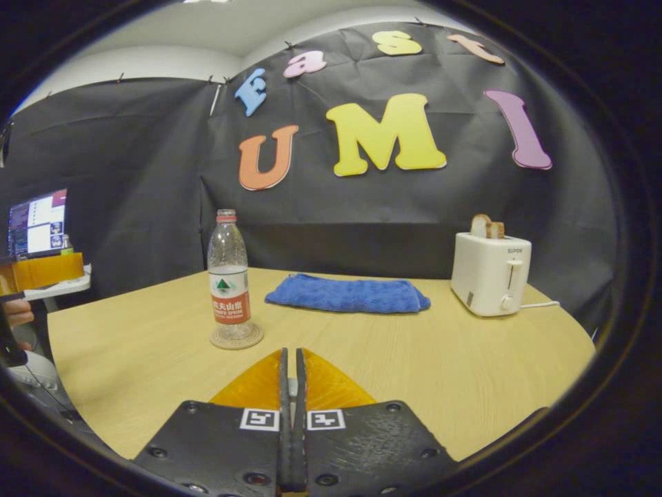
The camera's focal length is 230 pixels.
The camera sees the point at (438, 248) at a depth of 57.2 cm.
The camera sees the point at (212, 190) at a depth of 97.8 cm.
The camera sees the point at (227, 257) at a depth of 27.7 cm.
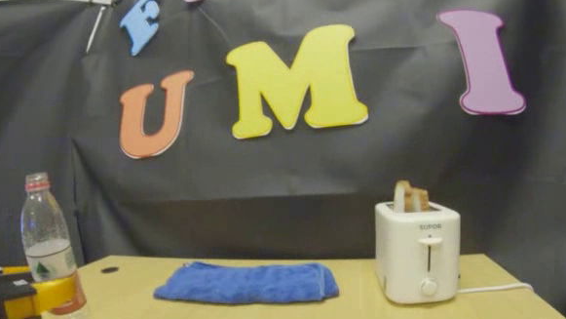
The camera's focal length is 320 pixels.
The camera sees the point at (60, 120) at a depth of 108.2 cm.
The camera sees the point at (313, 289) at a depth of 48.8 cm.
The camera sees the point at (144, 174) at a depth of 93.6 cm.
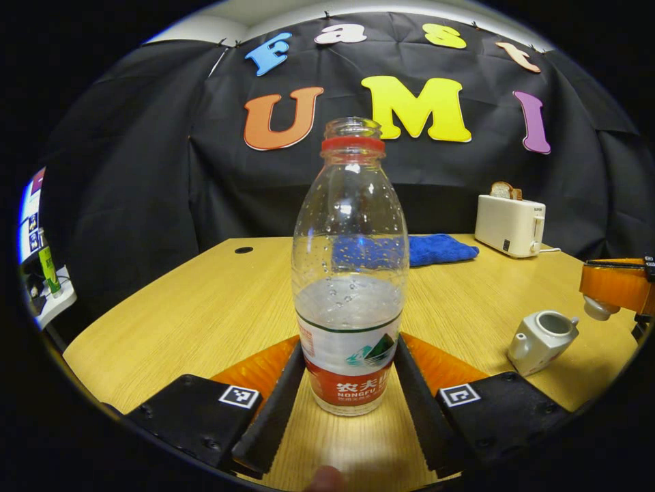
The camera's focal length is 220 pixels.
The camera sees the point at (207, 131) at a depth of 65.5 cm.
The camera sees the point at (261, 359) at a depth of 10.7 cm.
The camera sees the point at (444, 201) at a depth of 60.6 cm.
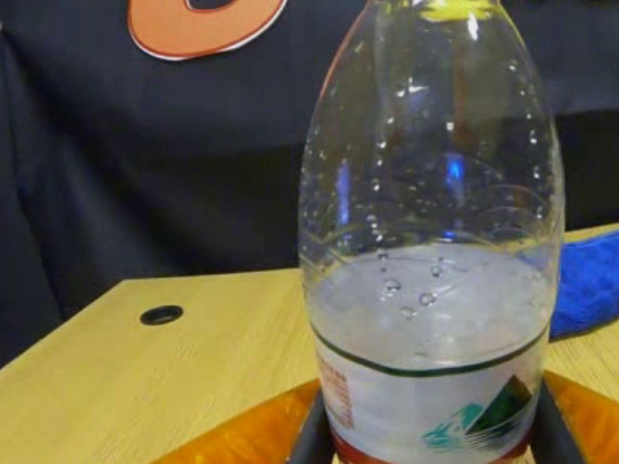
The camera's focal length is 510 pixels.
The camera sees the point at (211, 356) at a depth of 43.3 cm.
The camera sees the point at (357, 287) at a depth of 9.8 cm.
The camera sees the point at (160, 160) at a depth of 70.1 cm.
